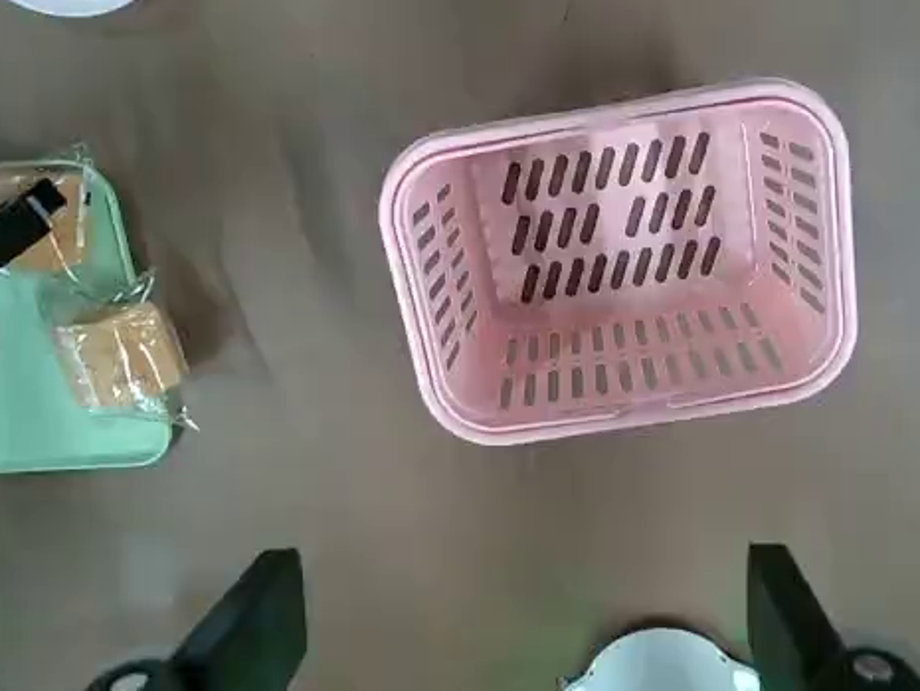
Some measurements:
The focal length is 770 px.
- Report the longest visible dimension of the pink basket. [centimeters]
= 27.2
- Quick check: width of the pink basket? [centimeters]
= 19.2
- i need the depth for the pink basket
[centimeters]
= 61.3
